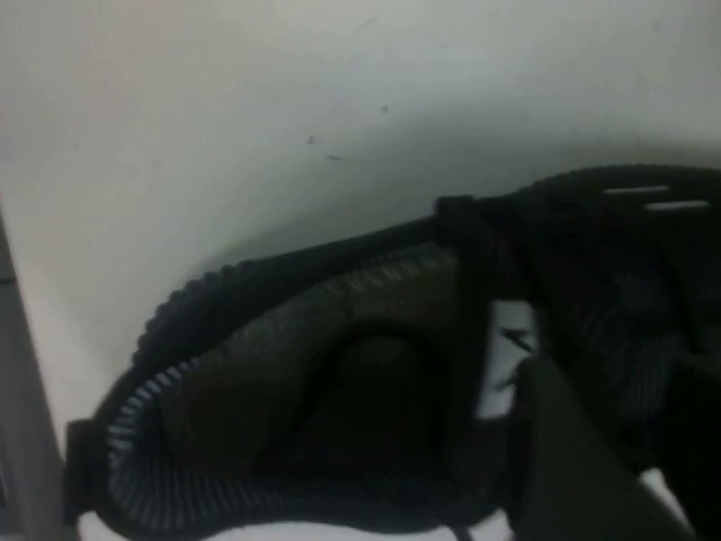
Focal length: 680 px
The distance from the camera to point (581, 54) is 10 in.
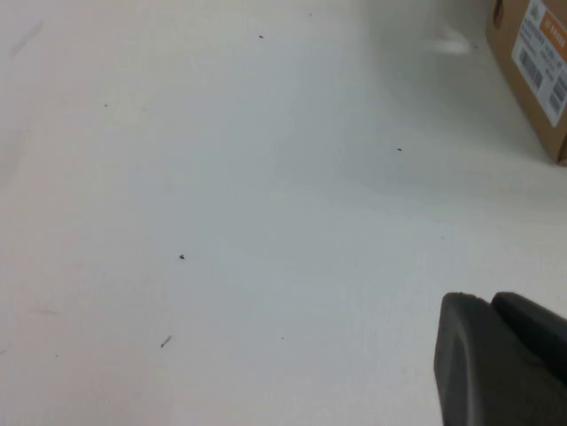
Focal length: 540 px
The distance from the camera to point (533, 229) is 12 in.
